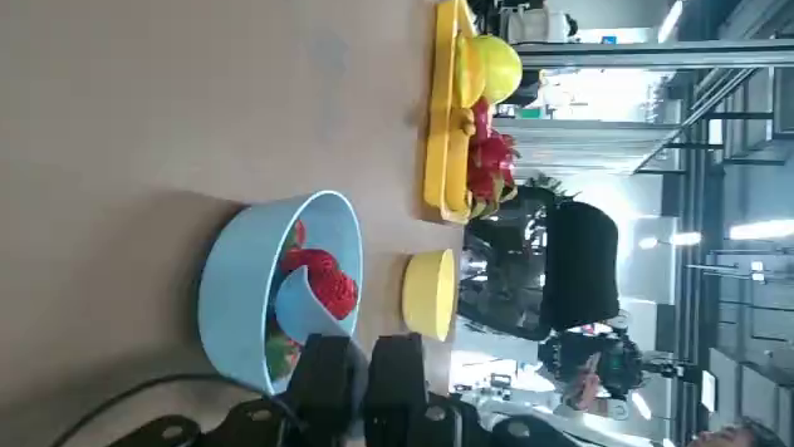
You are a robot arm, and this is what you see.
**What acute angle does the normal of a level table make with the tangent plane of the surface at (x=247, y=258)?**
11 deg.

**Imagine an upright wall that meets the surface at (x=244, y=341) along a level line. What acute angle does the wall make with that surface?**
12 deg.

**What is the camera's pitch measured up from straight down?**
73 deg.

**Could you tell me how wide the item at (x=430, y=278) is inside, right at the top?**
11 cm.

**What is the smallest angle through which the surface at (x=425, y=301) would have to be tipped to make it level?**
75 deg.

